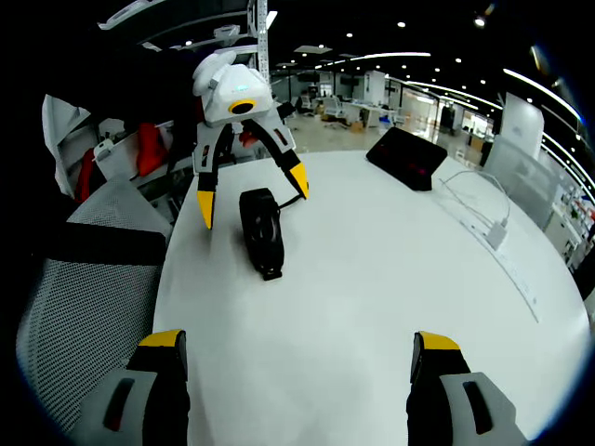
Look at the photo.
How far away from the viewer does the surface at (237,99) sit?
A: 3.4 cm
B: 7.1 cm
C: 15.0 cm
C
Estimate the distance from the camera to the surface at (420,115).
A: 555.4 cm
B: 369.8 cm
B
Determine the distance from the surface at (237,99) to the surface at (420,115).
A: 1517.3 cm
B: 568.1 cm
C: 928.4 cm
B
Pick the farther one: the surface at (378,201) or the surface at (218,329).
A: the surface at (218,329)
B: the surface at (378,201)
B
